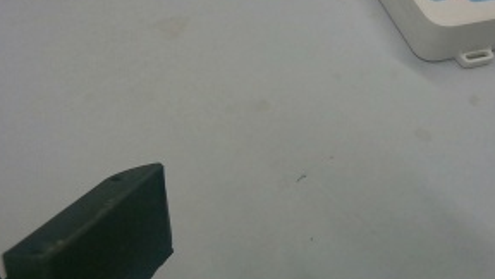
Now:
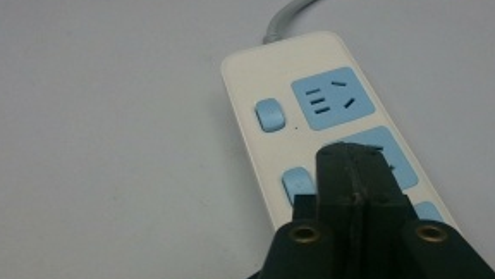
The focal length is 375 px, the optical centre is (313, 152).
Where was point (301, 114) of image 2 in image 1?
out of view
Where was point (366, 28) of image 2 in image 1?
out of view
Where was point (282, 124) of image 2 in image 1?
out of view
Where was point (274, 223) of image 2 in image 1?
out of view
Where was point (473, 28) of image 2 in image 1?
out of view
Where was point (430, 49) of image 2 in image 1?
out of view
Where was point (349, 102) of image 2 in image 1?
out of view
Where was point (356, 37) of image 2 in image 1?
out of view
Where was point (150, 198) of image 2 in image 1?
out of view
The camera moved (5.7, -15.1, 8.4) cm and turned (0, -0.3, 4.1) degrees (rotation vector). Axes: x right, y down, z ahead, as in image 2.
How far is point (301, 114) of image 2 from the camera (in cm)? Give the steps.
Match in image 1: out of view, so can't triangulate
Depth: about 18.2 cm
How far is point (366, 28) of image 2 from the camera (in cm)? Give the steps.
Match in image 1: out of view, so can't triangulate
Depth: about 26.1 cm
